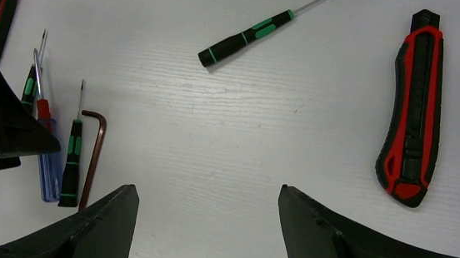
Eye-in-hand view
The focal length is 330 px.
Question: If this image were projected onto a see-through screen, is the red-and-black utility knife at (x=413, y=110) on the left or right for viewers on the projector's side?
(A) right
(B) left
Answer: A

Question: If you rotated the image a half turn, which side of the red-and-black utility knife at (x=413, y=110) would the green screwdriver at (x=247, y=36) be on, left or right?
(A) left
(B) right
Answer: B

